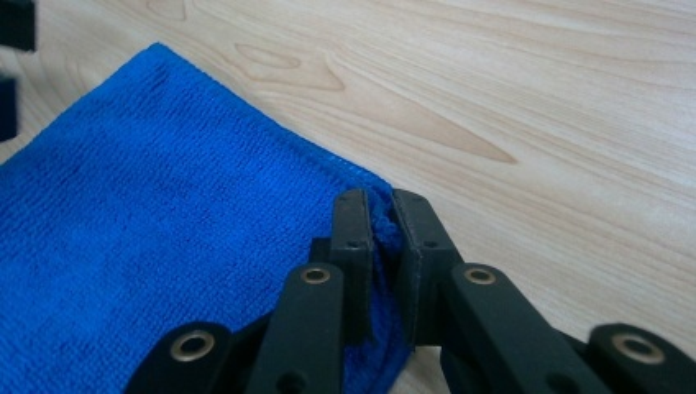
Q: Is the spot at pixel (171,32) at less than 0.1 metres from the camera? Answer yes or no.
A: No.
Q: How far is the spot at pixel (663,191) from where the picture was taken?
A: 0.114 metres.
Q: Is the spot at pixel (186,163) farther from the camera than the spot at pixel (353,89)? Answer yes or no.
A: No.
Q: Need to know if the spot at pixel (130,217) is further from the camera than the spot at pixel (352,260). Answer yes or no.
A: Yes.
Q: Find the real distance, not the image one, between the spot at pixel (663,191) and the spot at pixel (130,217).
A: 0.164 metres.
